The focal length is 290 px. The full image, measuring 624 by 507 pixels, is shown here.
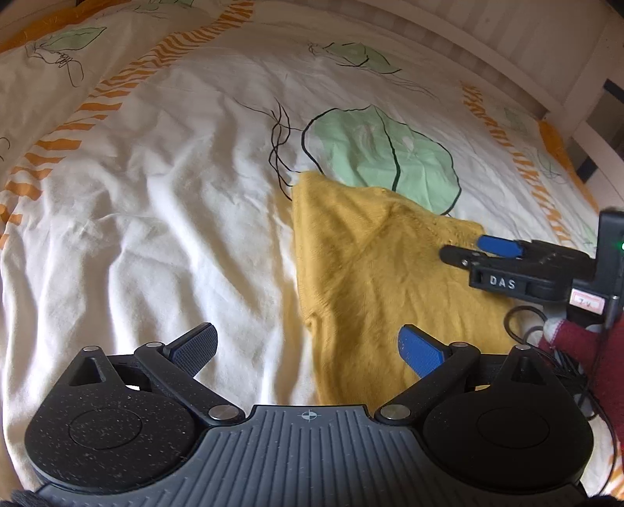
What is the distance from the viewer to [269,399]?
158mm

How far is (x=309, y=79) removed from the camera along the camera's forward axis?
45.9 cm

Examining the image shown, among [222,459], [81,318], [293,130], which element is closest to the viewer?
[222,459]

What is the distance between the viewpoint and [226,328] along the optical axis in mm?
176

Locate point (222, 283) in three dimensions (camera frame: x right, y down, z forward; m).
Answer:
(-0.058, 0.015, 0.191)

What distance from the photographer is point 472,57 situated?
77.8cm

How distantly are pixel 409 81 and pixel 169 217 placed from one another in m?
0.698

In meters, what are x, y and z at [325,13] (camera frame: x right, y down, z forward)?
(0.059, -0.822, 0.699)

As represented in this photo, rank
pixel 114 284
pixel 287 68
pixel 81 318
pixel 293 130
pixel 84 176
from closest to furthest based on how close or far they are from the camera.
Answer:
1. pixel 81 318
2. pixel 114 284
3. pixel 84 176
4. pixel 293 130
5. pixel 287 68

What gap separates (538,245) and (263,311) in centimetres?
26.3

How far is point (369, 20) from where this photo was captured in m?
0.744

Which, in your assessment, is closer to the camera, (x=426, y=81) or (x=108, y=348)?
(x=108, y=348)

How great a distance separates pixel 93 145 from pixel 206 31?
1.733ft

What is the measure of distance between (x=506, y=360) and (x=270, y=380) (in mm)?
133

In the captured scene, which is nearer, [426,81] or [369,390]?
[369,390]

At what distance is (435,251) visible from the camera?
24.9 centimetres

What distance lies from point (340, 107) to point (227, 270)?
1.177 ft

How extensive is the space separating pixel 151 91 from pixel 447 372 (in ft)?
1.443

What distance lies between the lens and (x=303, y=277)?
207mm

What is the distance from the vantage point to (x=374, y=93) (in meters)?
0.492

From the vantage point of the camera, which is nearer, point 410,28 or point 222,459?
point 222,459

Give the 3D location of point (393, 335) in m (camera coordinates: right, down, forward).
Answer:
(0.062, 0.054, 0.199)

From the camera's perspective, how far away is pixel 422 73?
0.705 m
